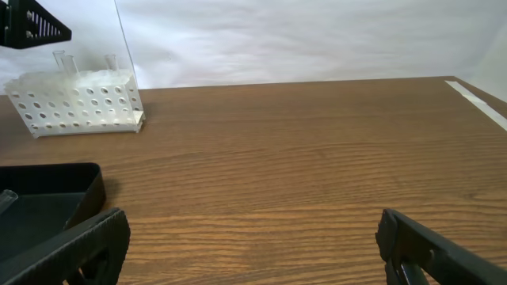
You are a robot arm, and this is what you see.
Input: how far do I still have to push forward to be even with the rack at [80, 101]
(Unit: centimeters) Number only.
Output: 31.5
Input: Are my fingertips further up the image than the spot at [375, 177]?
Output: no
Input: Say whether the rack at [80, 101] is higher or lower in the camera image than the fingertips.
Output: higher
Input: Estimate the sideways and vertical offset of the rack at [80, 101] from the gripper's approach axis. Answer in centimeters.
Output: 28.0 left, 6.0 down
